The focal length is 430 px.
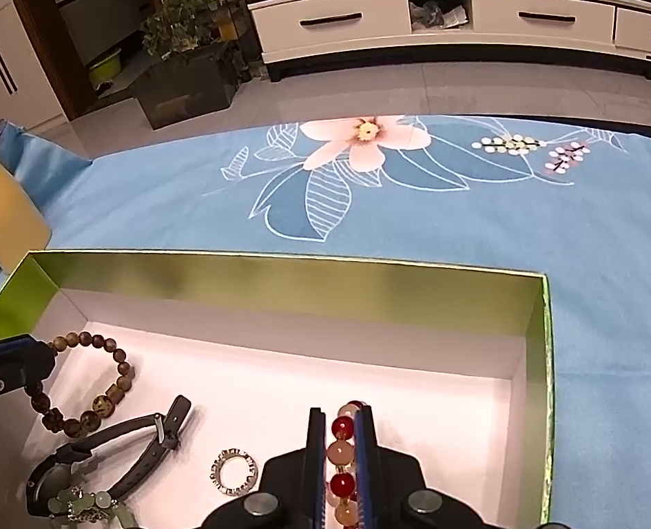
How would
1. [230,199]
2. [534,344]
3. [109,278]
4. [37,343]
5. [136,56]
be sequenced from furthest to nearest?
[136,56] > [230,199] > [109,278] > [37,343] > [534,344]

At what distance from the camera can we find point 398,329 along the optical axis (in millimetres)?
170

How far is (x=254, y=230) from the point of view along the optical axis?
0.295 m

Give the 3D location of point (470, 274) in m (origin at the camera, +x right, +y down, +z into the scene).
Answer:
(0.048, 0.003, 0.137)

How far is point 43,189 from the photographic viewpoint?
1.305ft

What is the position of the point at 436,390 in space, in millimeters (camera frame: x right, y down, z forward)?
(50, 56, 182)

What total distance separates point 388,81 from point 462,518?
161.8 cm

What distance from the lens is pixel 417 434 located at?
0.170 metres

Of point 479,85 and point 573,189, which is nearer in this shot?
point 573,189

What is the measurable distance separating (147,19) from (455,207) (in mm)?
1937

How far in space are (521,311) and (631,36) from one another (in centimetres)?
184.8

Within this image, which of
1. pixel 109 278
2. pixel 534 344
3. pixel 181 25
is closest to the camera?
pixel 534 344

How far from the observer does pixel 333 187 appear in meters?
0.311

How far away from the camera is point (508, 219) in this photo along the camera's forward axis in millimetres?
255

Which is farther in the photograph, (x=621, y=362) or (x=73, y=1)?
(x=73, y=1)

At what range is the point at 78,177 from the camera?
1.420 feet

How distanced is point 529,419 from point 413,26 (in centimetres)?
168.4

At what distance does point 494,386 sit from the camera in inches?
6.90

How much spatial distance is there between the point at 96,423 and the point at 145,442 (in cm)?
3.8

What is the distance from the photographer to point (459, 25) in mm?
1432

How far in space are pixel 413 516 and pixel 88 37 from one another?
11.009 feet

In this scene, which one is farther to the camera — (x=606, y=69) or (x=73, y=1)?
(x=73, y=1)

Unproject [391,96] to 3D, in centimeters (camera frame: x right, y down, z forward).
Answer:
(22.6, -60.0, 140.9)
